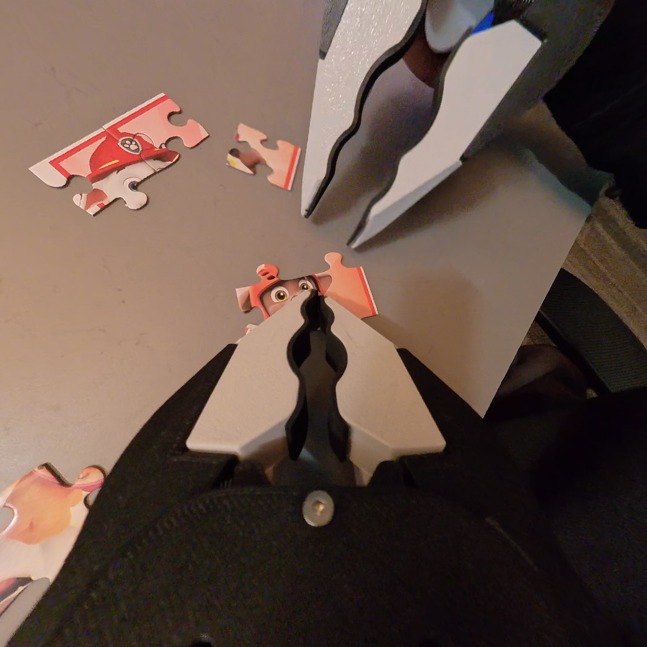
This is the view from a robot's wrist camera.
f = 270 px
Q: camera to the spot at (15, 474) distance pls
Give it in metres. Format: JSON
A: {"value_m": 0.102}
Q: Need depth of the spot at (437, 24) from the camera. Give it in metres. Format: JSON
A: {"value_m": 0.124}
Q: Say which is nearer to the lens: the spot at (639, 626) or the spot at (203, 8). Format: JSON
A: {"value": "spot at (639, 626)"}
